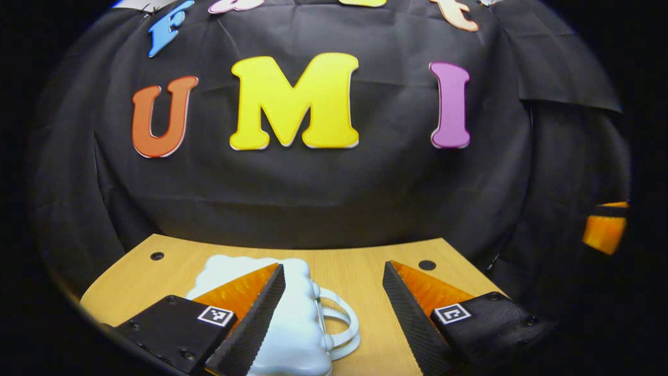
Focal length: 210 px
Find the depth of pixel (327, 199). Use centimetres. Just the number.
52.0

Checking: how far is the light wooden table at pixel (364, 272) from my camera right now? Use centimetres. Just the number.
46.0

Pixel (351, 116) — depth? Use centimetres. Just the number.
45.1

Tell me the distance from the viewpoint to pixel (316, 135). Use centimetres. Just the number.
46.1

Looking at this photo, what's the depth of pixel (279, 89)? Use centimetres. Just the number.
41.9

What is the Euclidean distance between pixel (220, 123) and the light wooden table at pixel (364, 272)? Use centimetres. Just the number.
56.7

